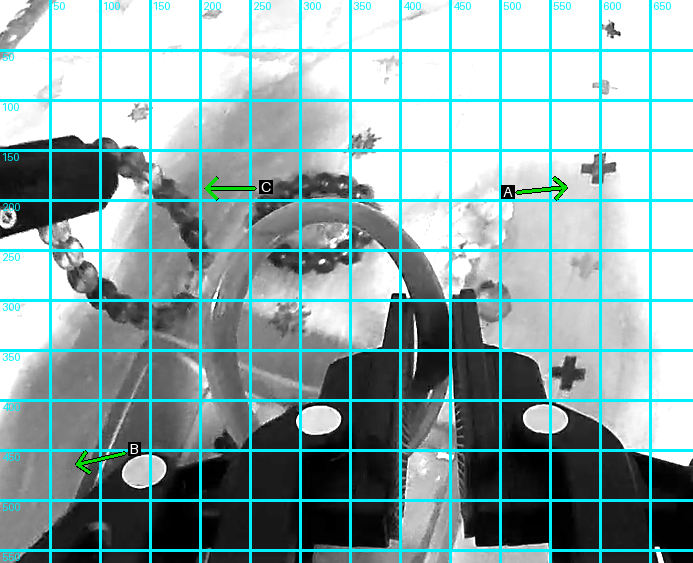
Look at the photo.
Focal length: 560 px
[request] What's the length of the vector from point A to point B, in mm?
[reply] 311
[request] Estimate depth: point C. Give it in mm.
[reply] 348
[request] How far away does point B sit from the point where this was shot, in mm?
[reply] 280
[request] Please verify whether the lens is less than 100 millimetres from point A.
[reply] no
